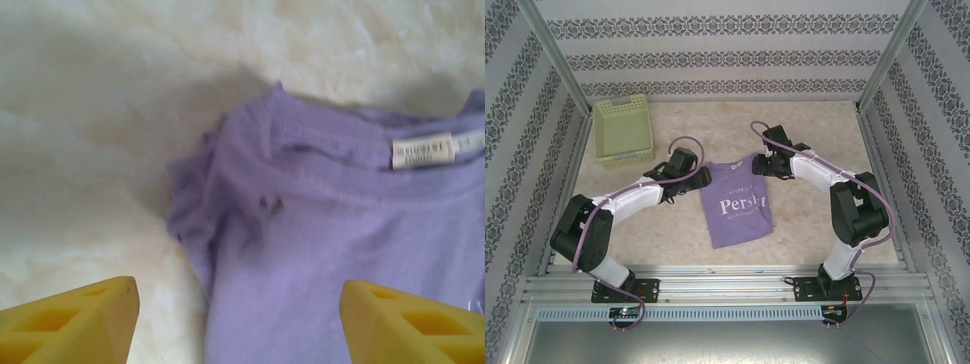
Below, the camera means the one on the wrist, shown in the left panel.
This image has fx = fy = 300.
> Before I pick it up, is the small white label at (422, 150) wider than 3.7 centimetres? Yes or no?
No.
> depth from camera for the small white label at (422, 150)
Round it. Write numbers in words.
Eighteen centimetres.
